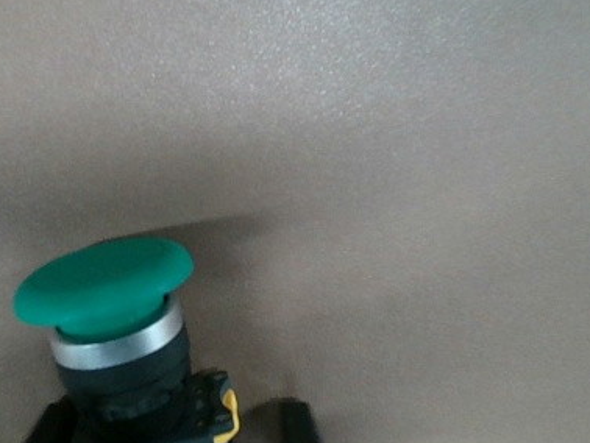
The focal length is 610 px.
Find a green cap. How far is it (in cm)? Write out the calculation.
Location: (105, 290)
Edge pixels: (23, 322), (190, 259)
Size in pixels = √((190 - 23)² + (322 - 259)²) = 178 px
Physical size ≈ 3.9 cm
Distance = focal length · physical size / size in pixels = 610 · 3.9 / 178 = 13.4 cm
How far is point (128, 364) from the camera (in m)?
0.130
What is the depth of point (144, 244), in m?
0.144
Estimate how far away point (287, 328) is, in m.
0.152
